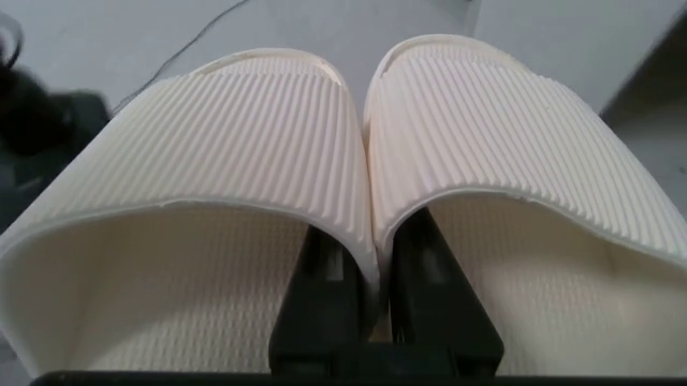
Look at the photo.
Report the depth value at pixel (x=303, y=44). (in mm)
861
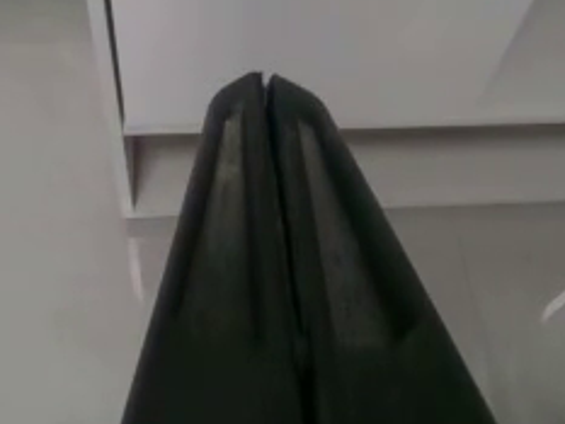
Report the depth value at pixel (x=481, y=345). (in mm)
506
